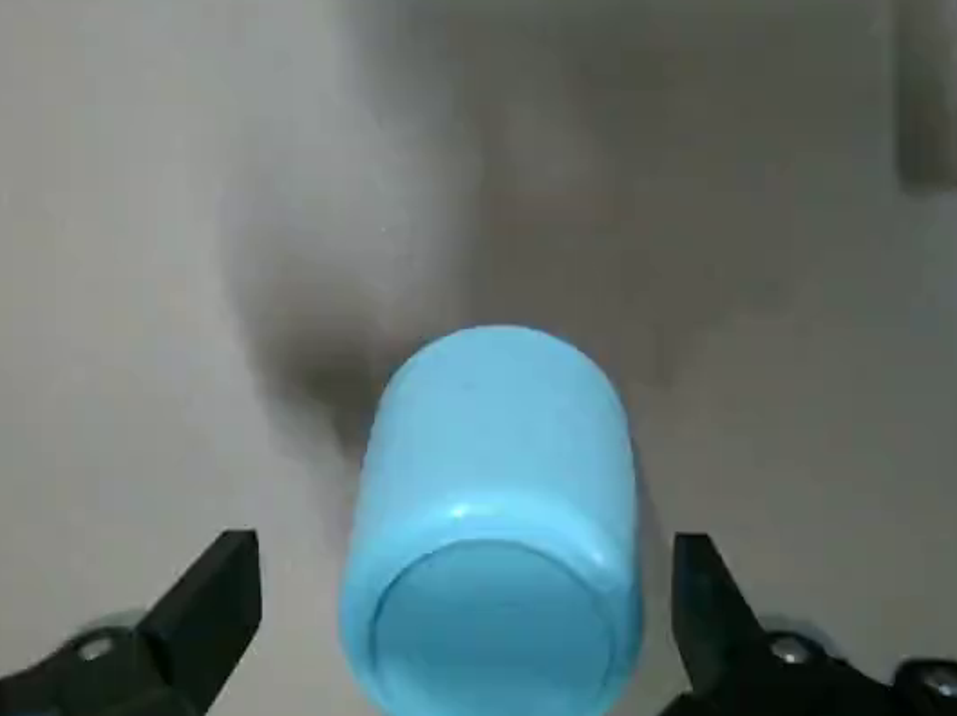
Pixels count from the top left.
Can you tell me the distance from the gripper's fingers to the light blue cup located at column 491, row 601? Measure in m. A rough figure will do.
The gap is 0.03m.

